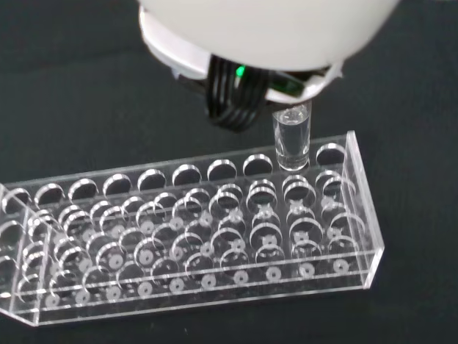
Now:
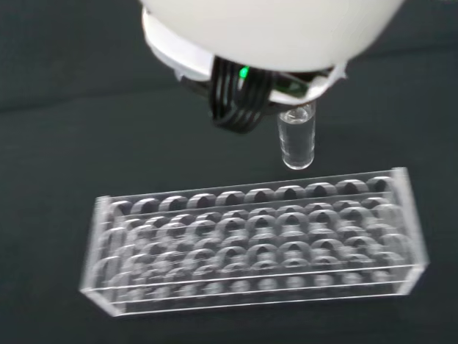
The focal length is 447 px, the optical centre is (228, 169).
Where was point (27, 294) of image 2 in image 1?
out of view
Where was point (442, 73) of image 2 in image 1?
[411, 29]
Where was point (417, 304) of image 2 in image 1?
[381, 298]
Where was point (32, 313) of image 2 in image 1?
out of view
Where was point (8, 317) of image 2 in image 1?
out of view
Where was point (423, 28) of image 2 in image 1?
out of view
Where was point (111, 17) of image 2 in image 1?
out of view
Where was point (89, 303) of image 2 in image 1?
out of view
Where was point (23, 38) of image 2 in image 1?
out of view
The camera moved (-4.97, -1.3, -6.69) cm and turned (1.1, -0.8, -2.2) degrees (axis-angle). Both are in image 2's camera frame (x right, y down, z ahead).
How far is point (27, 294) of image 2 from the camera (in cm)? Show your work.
Same point in image 1: out of view, so can't triangulate
Estimated depth ~ 42.1 cm
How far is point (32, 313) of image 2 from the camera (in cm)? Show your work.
Same point in image 1: out of view, so can't triangulate
Estimated depth ~ 41.0 cm
